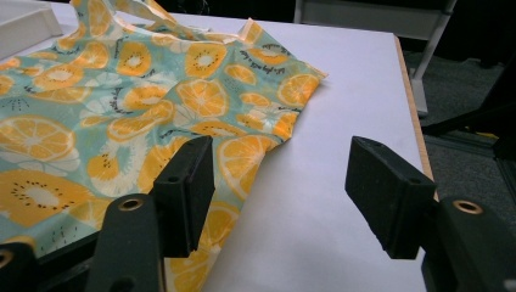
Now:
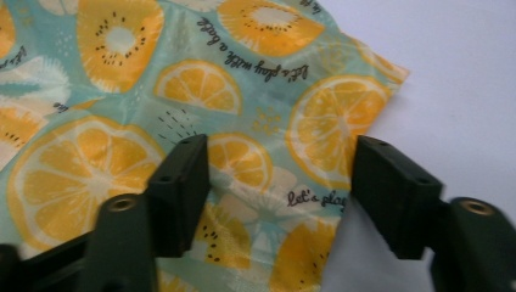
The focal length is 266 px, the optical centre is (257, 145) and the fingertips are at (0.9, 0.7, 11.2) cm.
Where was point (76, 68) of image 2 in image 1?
[181, 73]
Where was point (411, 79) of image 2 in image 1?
[330, 79]
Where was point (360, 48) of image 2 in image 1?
[305, 64]
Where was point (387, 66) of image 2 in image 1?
[318, 71]
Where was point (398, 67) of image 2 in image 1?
[322, 72]
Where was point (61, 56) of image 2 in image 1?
[174, 70]
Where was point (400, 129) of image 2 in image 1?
[326, 95]
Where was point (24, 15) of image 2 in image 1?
[158, 55]
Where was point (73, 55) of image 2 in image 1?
[181, 68]
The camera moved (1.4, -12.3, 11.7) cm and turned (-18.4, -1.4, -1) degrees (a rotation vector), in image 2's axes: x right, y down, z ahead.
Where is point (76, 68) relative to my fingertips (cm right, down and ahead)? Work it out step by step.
Match in image 1: (181, 73)
Lens distortion: small
Corrected for the turn = (181, 73) rotated by (18.4, 1.4, 1) degrees = (179, -32)
Disparity in x = 179 - 76 = 103 px
Pixels from centre = 179 - 257 = -78 px
Depth = (focal length * move right - pixels from centre * move ahead) / disparity = (266 * 1.4 - (-78) * 11.7) / 103 = (372.4 - (-912.6)) / 103 = 1285 / 103 = 12.5 cm
Right of the camera ≈ -8.7 cm
Down from the camera ≈ -3.6 cm
Offset = (right, down, depth) - fingertips = (-8.7, -3.6, 12.5) - (0.9, 0.7, 11.2) = (-9.6, -4.3, 1.3) cm
Would closing now pinch that exact spot? no
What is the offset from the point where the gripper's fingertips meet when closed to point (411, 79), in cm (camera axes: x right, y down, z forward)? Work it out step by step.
Match in image 1: (330, 79)
Lens distortion: small
Corrected for the turn = (330, 79) rotated by (18.4, 1.4, 1) degrees = (351, -23)
Disparity in y = -23 - 79 = -102 px
Pixels from centre = -23 - 145 = -168 px
Depth = (focal length * move down - pixels from centre * move ahead) / disparity = (266 * (-12.3) - (-168) * 11.7) / (-102) = (-3271.8 - (-1965.6)) / (-102) = -1306.2 / (-102) = 12.8 cm
Right of the camera ≈ 7.6 cm
Down from the camera ≈ -3.2 cm
Offset = (right, down, depth) - fingertips = (7.6, -3.2, 12.8) - (0.9, 0.7, 11.2) = (6.7, -3.9, 1.6) cm
Would closing now pinch that exact spot? no
